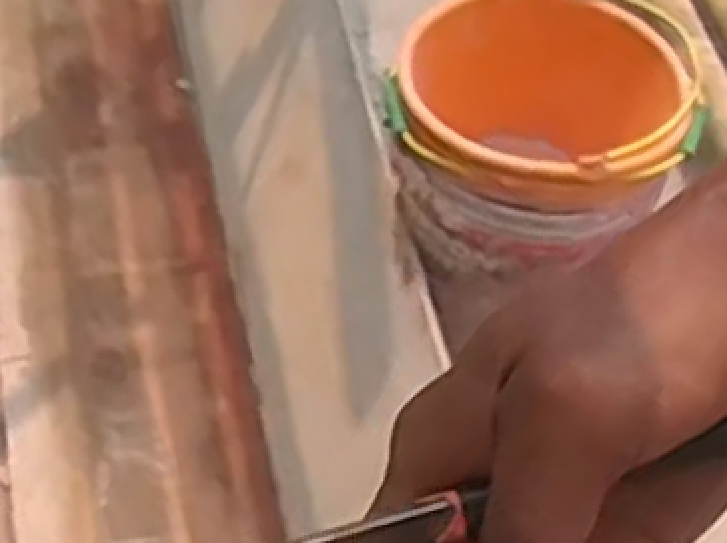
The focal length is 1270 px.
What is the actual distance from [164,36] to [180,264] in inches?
18.09

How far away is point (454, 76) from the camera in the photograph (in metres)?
1.626

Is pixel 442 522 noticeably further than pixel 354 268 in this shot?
No

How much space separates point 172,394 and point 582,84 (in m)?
0.666

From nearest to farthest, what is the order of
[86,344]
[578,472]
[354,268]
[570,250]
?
[578,472] < [570,250] < [354,268] < [86,344]

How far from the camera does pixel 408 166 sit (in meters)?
1.443

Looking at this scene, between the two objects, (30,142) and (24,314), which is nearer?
(24,314)

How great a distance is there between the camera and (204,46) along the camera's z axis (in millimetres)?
2099

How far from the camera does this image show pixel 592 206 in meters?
1.369

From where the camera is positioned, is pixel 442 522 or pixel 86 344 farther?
pixel 86 344

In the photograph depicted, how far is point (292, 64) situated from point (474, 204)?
0.538 m

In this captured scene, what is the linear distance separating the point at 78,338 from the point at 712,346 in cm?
155.7

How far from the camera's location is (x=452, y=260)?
1490mm

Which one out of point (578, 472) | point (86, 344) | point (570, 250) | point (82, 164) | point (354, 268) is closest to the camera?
point (578, 472)

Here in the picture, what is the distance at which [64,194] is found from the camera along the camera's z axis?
192.1 cm

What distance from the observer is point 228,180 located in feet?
6.347

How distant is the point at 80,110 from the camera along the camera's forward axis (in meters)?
2.047

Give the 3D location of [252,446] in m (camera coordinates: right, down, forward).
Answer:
(-0.146, 0.231, 1.692)

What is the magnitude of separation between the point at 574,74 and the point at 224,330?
23.45 inches

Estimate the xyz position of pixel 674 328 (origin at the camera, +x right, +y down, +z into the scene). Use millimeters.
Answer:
(65, 12, 263)

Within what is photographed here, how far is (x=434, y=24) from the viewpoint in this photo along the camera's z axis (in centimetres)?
157.5

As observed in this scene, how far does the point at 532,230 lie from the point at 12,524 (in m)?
0.743

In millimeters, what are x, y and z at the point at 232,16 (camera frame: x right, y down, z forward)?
(-201, -395, 2052)
